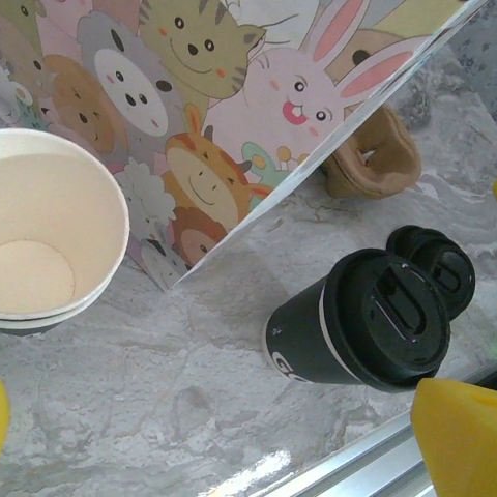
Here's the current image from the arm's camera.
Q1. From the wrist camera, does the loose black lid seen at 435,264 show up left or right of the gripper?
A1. Right

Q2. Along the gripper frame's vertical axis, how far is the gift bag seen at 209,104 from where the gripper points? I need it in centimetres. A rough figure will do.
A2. Up by 5 centimetres

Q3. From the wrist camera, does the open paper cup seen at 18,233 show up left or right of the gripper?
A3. Left

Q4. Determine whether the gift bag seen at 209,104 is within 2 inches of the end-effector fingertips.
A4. No

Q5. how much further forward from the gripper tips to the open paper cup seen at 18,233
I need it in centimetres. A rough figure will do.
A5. ~17 centimetres

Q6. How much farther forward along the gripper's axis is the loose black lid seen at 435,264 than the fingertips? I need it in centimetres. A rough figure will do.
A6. ~28 centimetres

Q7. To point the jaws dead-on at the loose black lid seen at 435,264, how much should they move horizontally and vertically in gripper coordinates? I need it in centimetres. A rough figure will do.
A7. Right by 22 centimetres, down by 11 centimetres

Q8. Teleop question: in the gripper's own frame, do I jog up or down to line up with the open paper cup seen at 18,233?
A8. Down

